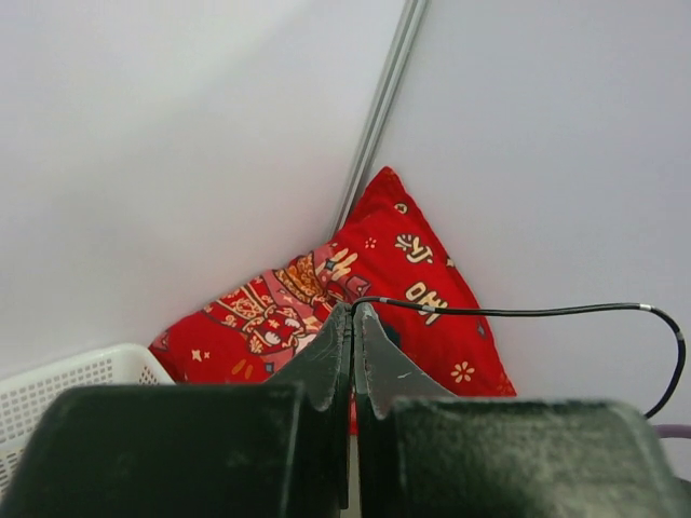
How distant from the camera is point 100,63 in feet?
1.550

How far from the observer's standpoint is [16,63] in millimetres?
421

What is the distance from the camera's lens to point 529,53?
2.175 feet

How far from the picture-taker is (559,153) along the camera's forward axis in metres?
0.667

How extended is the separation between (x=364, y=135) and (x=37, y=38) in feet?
1.869

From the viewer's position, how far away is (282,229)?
0.862 meters

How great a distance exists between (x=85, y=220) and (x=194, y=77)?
0.790 feet

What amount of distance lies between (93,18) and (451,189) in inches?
23.62

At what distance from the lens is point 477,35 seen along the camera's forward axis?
71.0 centimetres

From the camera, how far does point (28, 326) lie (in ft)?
1.903

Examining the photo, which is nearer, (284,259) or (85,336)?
(85,336)

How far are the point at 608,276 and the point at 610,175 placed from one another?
158 millimetres

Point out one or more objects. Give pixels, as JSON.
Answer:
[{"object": "thin black cable", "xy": [540, 314]}]

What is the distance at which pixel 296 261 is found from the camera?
2.984 feet

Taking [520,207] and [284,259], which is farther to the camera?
[284,259]

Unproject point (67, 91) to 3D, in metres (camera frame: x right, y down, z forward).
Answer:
(-0.316, -0.188, 0.465)

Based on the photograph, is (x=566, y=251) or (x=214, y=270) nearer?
(x=566, y=251)

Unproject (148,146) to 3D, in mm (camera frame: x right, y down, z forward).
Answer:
(-273, -153, 564)
